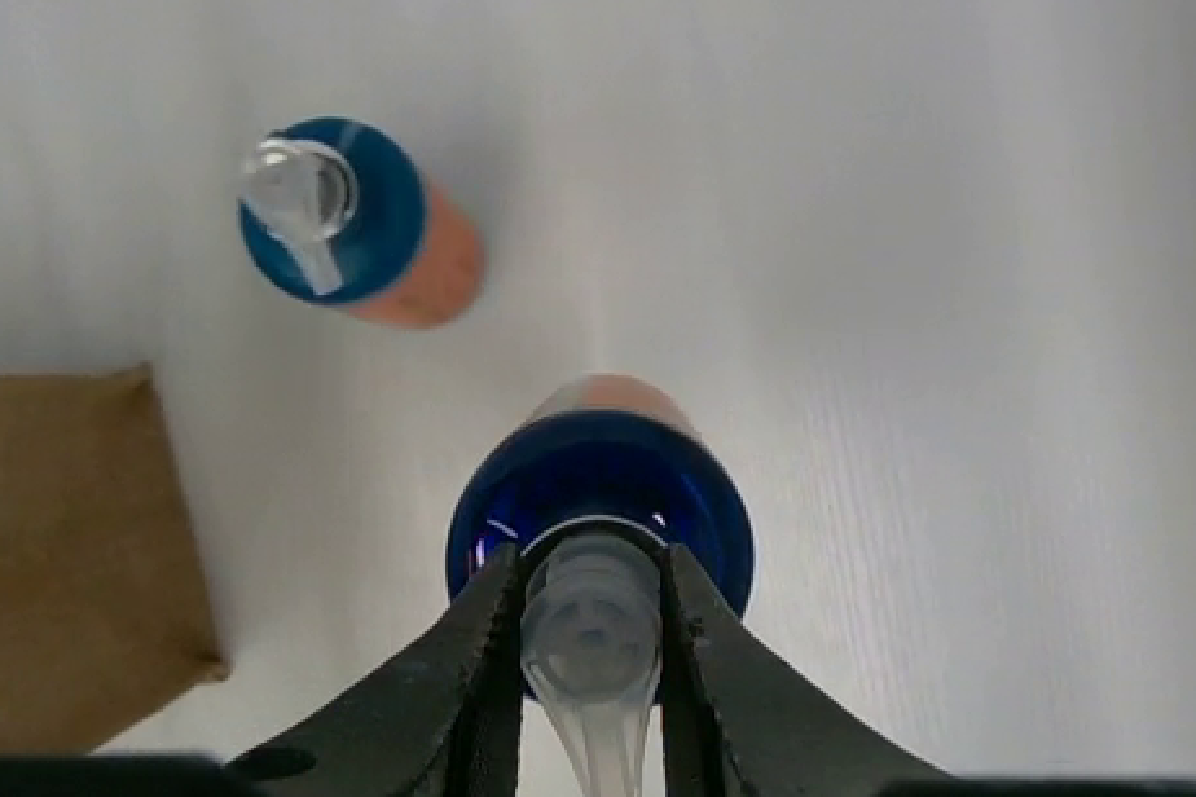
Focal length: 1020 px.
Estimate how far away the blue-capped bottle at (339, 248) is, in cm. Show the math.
Actual size ≈ 5.3 cm
Endpoints: (292, 295), (419, 169)
Size in pixels = √((419 - 292)² + (295 - 169)²) = 179 px
Distance from the camera = focal length · actual size / size in pixels = 1020 · 5.3 / 179 = 30.2 cm
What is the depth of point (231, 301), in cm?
43.1
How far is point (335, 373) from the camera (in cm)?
43.3
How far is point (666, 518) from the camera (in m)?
0.183
